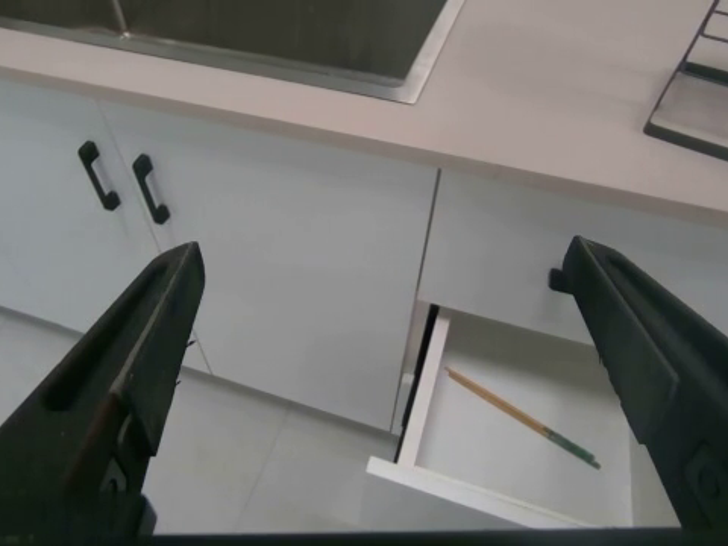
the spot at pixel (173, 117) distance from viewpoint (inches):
20.8
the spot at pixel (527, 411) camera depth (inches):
29.2
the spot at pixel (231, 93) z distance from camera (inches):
19.9
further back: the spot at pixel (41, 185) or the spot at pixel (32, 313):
spot at pixel (32, 313)
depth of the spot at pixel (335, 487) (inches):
39.6
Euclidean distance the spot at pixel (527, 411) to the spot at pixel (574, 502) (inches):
5.3
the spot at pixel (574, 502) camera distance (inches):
26.1
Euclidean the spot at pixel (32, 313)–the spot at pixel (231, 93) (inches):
34.6
